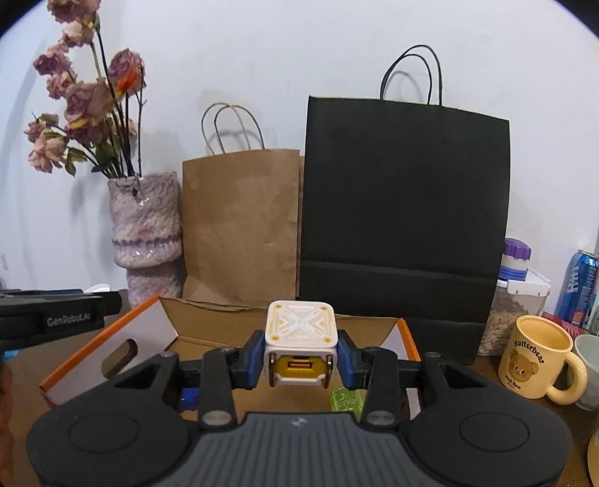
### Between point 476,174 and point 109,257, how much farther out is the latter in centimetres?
31.3

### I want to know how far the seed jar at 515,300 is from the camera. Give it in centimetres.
29.9

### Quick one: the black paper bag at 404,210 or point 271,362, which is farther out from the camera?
black paper bag at 404,210

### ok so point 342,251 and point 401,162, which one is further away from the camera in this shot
point 342,251

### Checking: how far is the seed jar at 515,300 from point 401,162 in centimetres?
24.5

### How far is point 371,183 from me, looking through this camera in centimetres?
30.0

